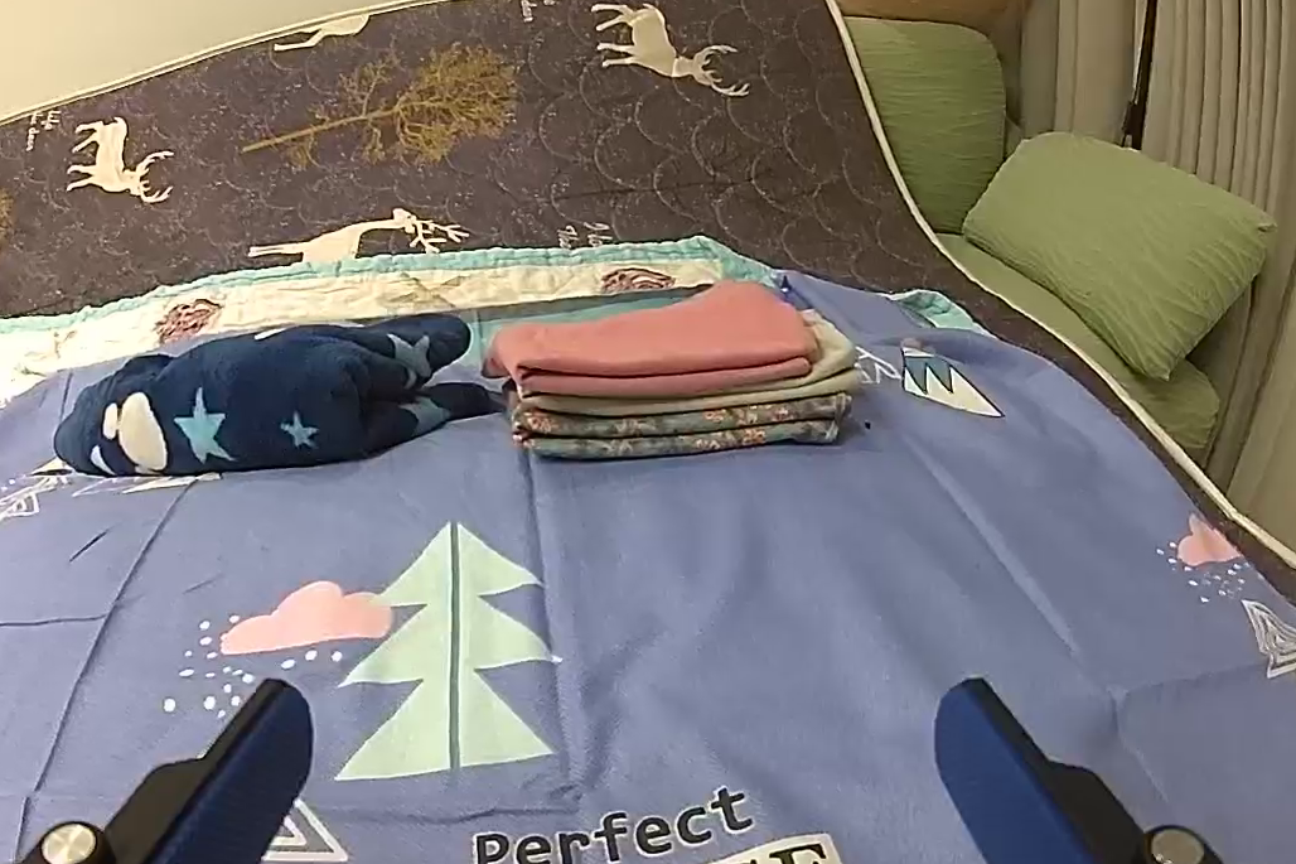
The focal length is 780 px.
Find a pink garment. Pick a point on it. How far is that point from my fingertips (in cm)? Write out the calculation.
Where the fingertips would meet: pixel (627, 674), depth ≈ 12.9 cm
Pink garment: pixel (734, 326), depth ≈ 51.2 cm
Forward = object depth − fingertip depth = 51.2 − 12.9 = 38.3 cm
Right of the fingertips ≈ 7.5 cm
Down from the fingertips ≈ -12.7 cm
Total distance = √(forward² + right² + down²) = √(38.3² + 7.5² + (-12.7)²) = 41.0 cm
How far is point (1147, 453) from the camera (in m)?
0.528
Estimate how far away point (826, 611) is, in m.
0.354
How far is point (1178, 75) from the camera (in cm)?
89.0
